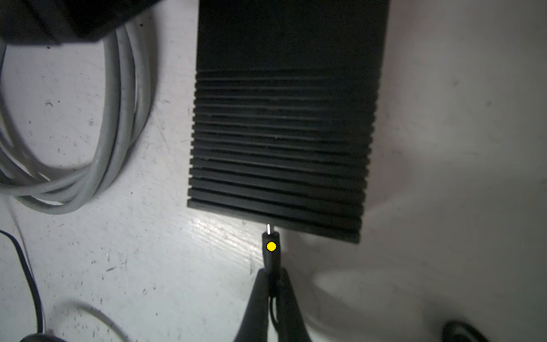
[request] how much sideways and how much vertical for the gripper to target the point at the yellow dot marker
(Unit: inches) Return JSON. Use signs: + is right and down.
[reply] {"right_in": 0.0, "down_in": -0.9}
